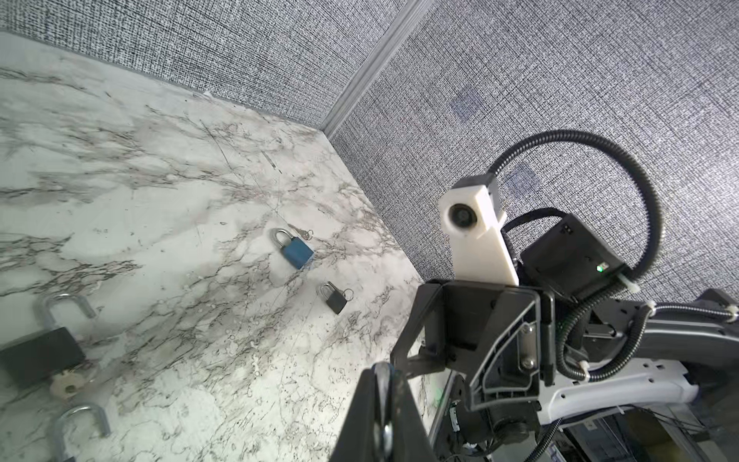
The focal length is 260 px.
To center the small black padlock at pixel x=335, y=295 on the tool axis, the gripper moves 71mm to the left and 187mm down.
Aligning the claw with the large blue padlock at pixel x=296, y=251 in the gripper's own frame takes 130mm to the left and 118mm down.
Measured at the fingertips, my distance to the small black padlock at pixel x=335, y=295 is 347mm.
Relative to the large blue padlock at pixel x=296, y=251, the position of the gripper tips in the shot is lower.
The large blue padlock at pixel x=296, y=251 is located 349mm from the end effector's fingertips.
